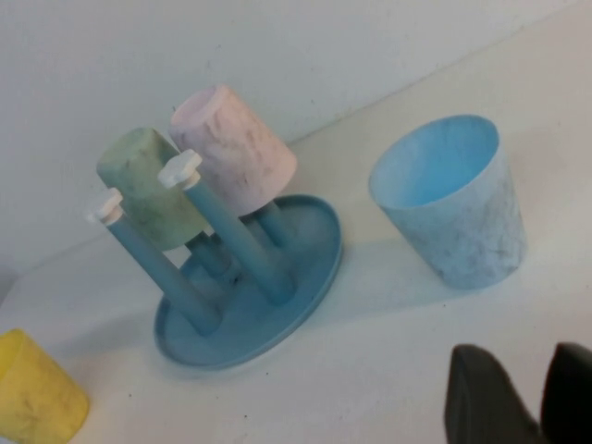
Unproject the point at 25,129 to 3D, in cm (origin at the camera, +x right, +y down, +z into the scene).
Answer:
(-31.5, -12.4, 66.4)

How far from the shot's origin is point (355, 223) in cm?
47.6

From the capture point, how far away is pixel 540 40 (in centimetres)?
52.3

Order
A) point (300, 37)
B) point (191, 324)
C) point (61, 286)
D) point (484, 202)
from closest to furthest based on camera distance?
point (484, 202), point (191, 324), point (300, 37), point (61, 286)

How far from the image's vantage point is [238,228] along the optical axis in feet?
1.358

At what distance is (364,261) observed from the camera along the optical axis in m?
0.436

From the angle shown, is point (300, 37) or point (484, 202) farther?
point (300, 37)

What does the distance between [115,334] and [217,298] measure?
0.125 metres

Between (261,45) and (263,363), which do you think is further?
(261,45)

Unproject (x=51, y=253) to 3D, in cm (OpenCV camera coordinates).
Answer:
(-34.0, 2.8, 79.3)

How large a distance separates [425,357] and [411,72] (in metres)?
0.354

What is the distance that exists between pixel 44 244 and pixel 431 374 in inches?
24.37

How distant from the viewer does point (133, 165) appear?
1.473ft

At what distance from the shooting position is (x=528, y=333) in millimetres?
322

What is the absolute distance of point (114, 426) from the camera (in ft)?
1.491

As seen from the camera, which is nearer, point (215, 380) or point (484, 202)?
point (484, 202)

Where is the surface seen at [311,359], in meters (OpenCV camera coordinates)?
(0.012, 0.088, 0.394)

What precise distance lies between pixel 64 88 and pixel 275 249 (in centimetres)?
32.1

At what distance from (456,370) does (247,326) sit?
353mm

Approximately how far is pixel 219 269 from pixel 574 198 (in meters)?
0.302

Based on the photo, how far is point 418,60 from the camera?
1.927 ft

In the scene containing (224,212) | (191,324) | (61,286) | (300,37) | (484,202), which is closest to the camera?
(484,202)

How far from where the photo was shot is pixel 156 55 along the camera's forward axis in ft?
1.965
